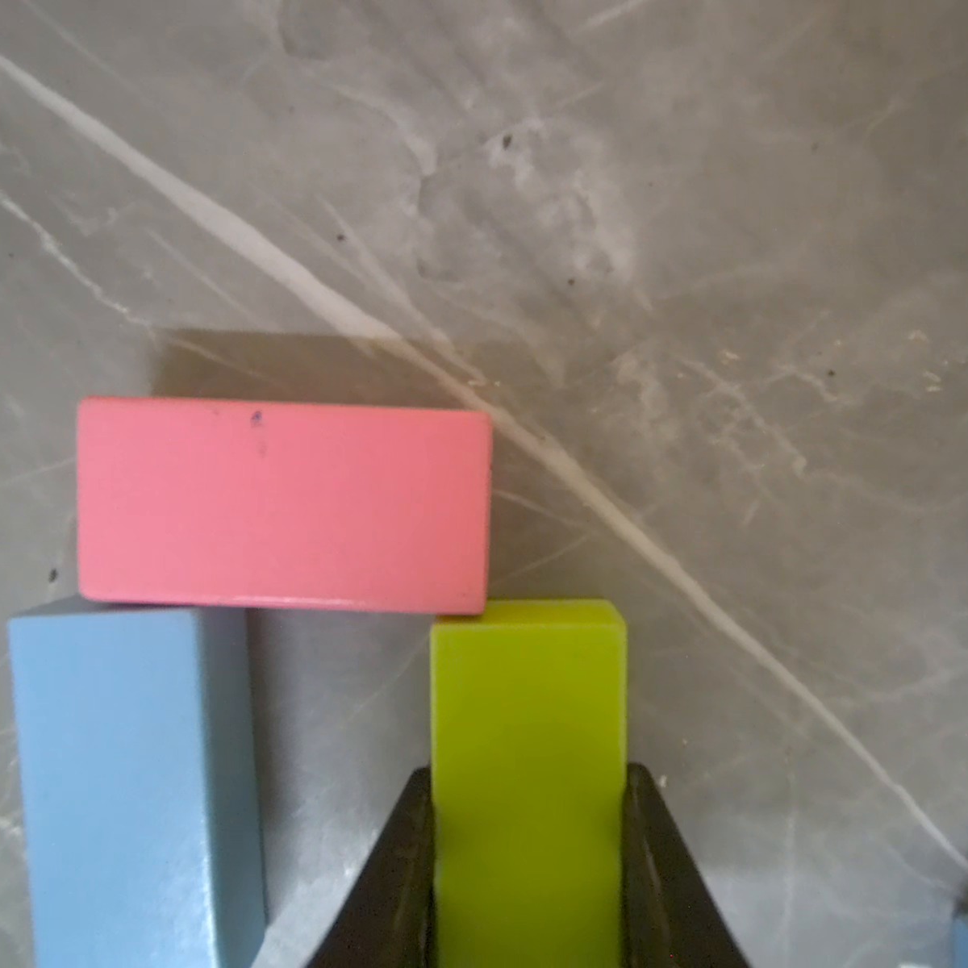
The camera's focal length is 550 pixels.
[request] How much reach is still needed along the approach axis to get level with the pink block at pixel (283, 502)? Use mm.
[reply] 7 mm.
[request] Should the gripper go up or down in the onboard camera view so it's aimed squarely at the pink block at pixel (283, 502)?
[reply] Up.
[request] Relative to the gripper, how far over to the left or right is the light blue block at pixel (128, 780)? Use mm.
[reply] Left: 60 mm.
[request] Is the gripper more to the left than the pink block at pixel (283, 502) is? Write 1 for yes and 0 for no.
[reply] 0
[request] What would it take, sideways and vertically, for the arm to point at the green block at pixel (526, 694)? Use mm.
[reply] Right: 1 mm, then up: 27 mm.
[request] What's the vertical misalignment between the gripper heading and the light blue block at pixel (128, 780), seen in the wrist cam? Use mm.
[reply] Up: 14 mm.
